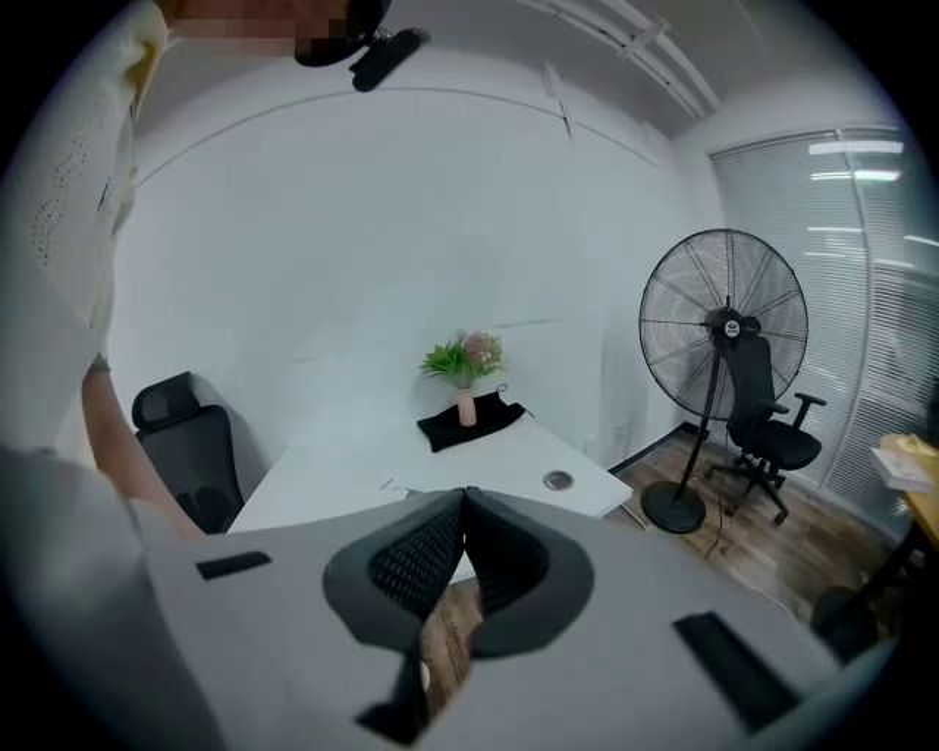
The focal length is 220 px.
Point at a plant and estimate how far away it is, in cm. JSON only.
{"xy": [467, 358], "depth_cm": 66.8}
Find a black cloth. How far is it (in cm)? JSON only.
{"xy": [442, 429], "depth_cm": 70.1}
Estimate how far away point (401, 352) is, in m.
0.74
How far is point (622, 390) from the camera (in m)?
1.13
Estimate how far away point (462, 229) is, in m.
0.70
